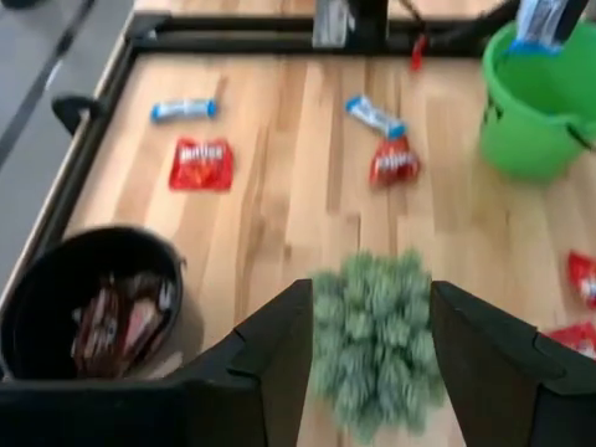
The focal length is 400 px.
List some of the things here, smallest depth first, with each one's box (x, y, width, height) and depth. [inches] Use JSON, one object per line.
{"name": "green succulent plant", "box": [310, 251, 136, 192], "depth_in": 11.6}
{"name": "brown candy wrapper", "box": [72, 273, 103, 106], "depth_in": 14.6}
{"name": "red candy packet", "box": [370, 137, 51, 49], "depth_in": 19.5}
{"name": "red candy packet", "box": [169, 138, 64, 53], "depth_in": 20.4}
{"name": "blue candy wrapper", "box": [345, 94, 61, 46], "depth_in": 21.9}
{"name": "blue candy wrapper", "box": [150, 99, 67, 24], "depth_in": 22.0}

